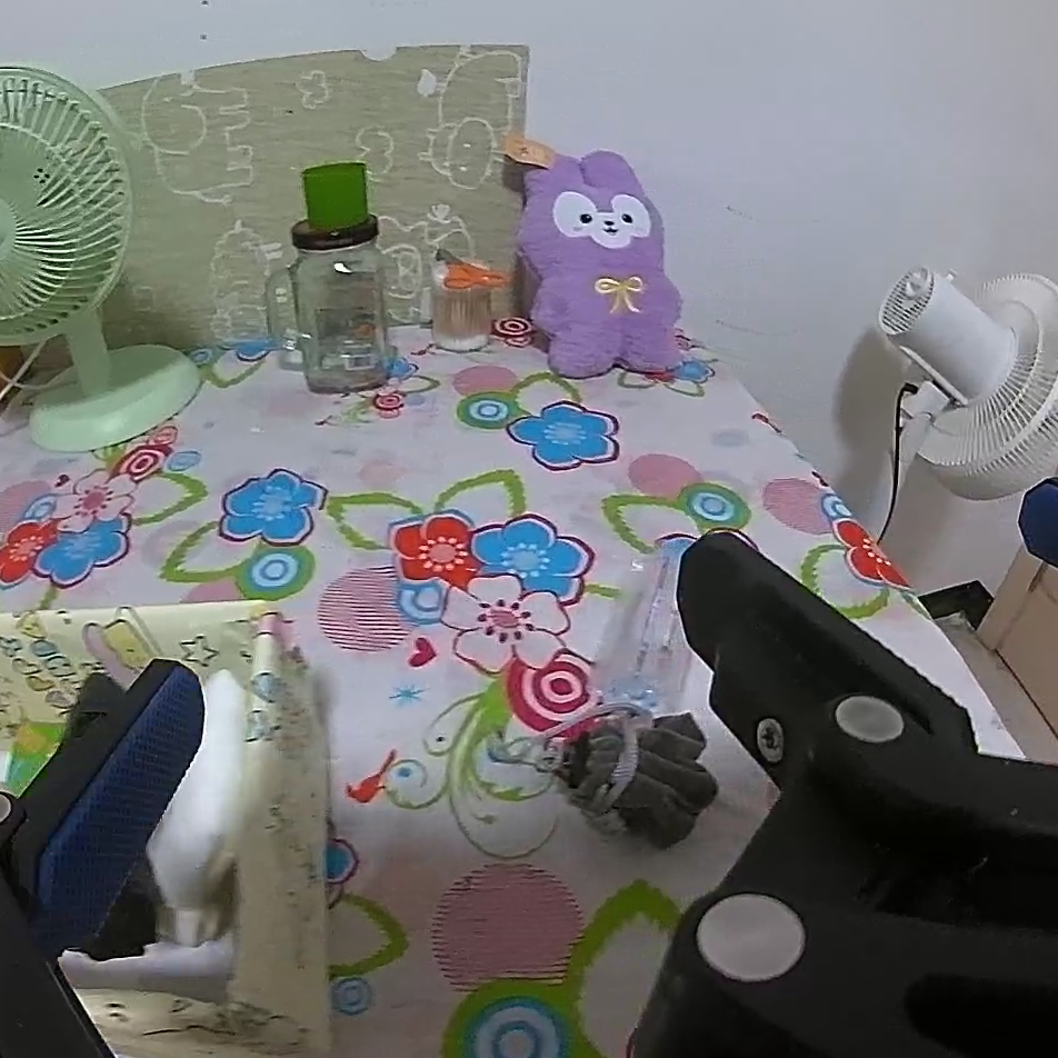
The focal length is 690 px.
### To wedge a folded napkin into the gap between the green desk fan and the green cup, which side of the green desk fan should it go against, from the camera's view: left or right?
right

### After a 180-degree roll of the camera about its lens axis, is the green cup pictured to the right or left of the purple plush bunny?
right

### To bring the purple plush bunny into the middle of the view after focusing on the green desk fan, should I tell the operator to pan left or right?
right

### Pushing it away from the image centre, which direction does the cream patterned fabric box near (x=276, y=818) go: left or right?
left

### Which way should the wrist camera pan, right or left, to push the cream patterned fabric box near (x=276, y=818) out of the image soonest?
right

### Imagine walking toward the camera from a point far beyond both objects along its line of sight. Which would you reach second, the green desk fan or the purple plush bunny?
the green desk fan

